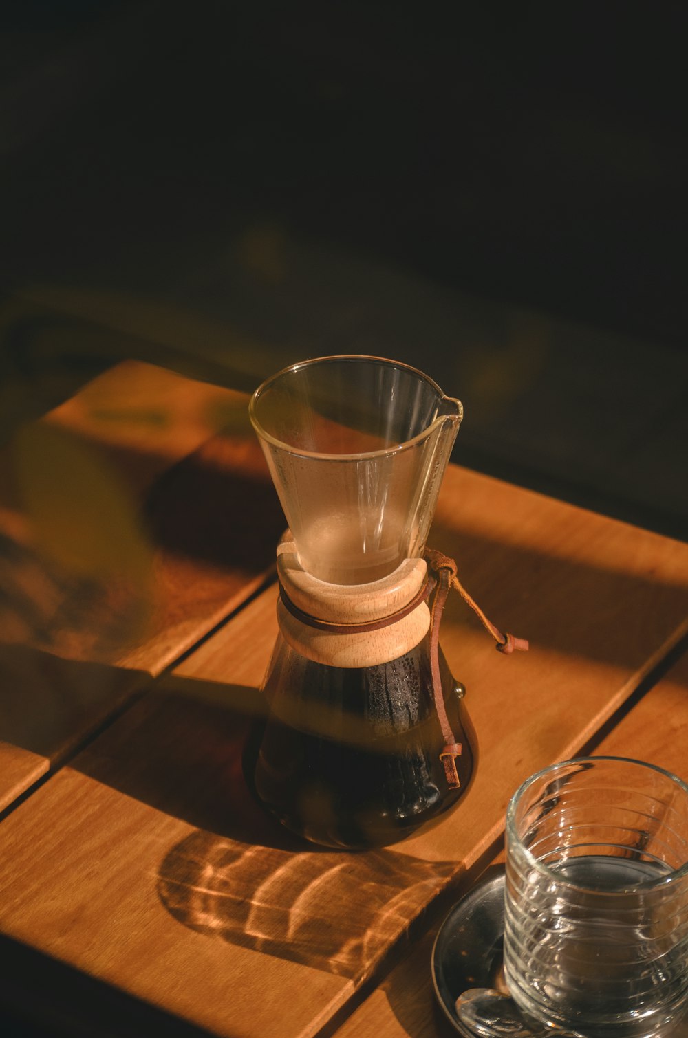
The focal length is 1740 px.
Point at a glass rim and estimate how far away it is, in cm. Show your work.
Pixel: (348, 359)
Edges: (248, 409), (462, 405)
Span in the image = sqrt((462 - 248)^2 + (409 - 405)^2) = 214 px
Actual span ≈ 9.5 cm
Distance from the camera = focal length * actual span / span in the image = 1740 * 9.5 / 214 = 77.2 cm
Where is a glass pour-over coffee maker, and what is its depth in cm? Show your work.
Pixel: (358, 605)
Edges: (350, 356), (362, 846)
Span in the image = sqrt((362 - 350)^2 + (846 - 356)^2) = 490 px
Actual span ≈ 22.4 cm
Distance from the camera = focal length * actual span / span in the image = 1740 * 22.4 / 490 = 79.5 cm
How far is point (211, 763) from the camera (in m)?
0.870
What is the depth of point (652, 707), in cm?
88.3
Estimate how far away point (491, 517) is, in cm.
101.8
